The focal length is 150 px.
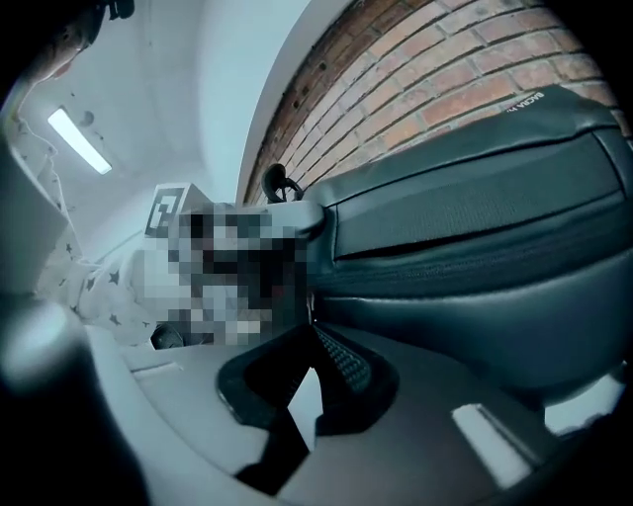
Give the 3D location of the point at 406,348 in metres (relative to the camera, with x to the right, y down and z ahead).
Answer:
(0.048, 0.051, 0.063)

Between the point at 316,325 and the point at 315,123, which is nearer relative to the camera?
the point at 316,325

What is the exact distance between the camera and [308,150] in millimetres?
557

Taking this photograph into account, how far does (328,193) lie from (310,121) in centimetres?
54.9

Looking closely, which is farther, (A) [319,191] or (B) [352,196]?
(A) [319,191]

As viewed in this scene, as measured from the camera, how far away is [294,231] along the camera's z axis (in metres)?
0.121

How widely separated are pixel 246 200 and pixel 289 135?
113.0 cm

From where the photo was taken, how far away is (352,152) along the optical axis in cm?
42.3

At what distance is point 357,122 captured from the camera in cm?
35.1

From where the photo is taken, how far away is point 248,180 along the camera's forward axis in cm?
108.8

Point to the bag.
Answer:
[475, 268]

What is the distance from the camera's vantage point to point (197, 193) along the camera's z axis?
122 millimetres

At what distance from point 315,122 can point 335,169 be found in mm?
201

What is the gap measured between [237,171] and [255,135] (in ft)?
1.302

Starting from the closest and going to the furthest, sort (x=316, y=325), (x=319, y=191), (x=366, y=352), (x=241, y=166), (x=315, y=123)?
(x=366, y=352)
(x=316, y=325)
(x=319, y=191)
(x=315, y=123)
(x=241, y=166)

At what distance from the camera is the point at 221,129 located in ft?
2.577

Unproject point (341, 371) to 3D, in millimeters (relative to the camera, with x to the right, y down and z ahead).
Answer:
(16, 72, 75)

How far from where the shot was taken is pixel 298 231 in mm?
122
